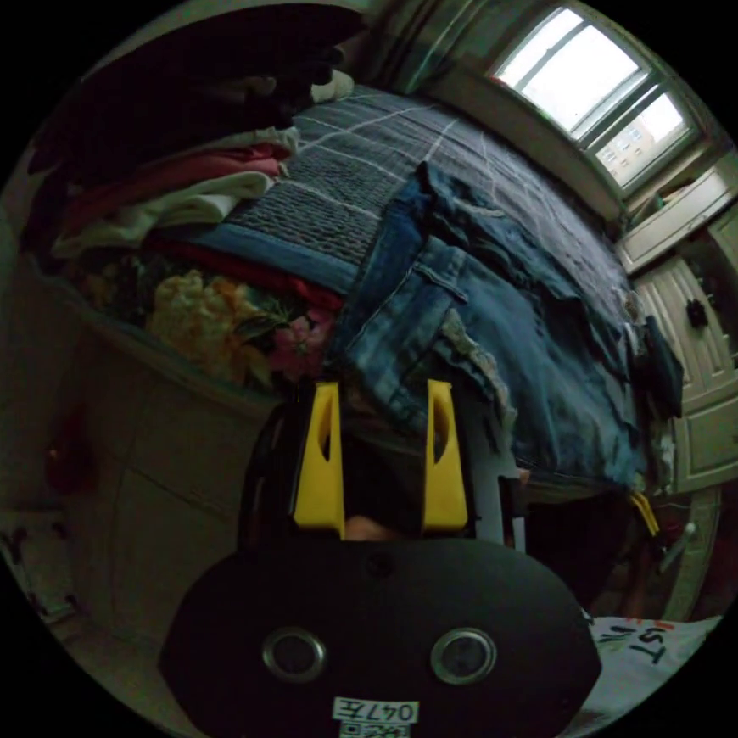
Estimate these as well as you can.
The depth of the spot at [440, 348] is 26.3 cm.
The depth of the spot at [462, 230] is 35.9 cm.
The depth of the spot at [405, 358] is 24.4 cm.
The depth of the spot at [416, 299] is 26.3 cm.
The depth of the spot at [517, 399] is 29.9 cm.
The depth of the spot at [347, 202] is 32.6 cm.
